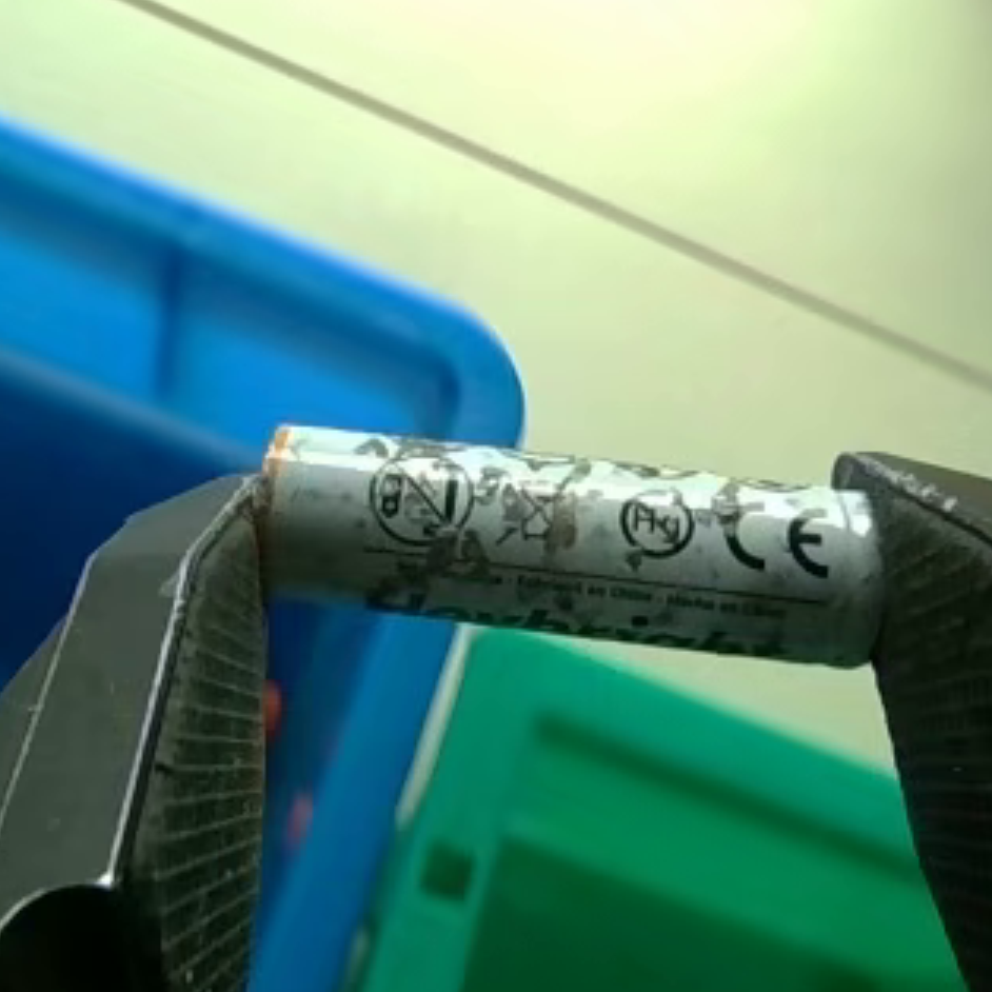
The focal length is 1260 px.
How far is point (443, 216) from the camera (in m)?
0.284
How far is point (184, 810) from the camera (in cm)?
6.7
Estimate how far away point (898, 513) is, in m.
0.091
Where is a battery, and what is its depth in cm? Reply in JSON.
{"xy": [570, 548], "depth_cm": 9.5}
